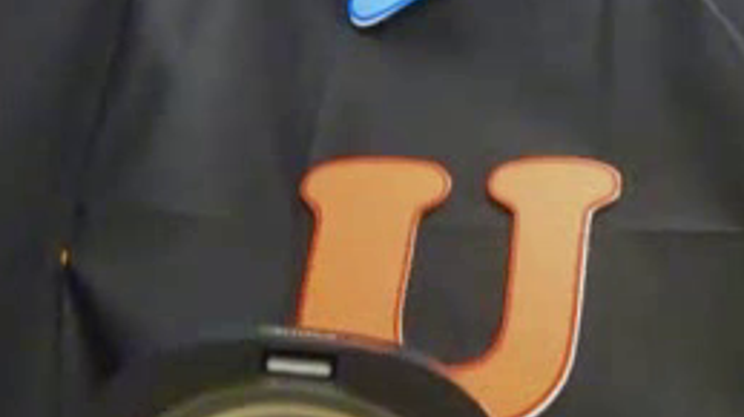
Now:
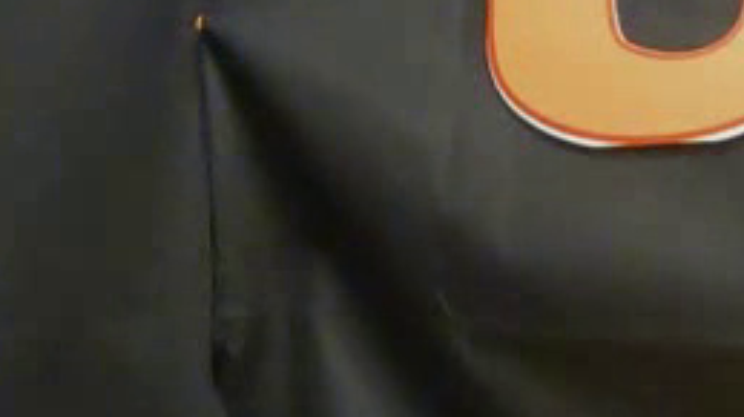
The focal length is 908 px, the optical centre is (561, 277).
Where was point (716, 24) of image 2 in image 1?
[477, 346]
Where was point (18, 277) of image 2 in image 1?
out of view
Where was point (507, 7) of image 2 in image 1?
[314, 304]
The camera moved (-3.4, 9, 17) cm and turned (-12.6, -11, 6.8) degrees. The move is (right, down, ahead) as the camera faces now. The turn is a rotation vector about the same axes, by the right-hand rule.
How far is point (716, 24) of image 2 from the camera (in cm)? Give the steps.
Same point in image 1: (477, 346)
Lens distortion: too large to triangulate
Estimated depth: about 62.4 cm
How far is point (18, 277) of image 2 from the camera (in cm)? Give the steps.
Same point in image 1: out of view, so can't triangulate
Estimated depth: about 64.4 cm
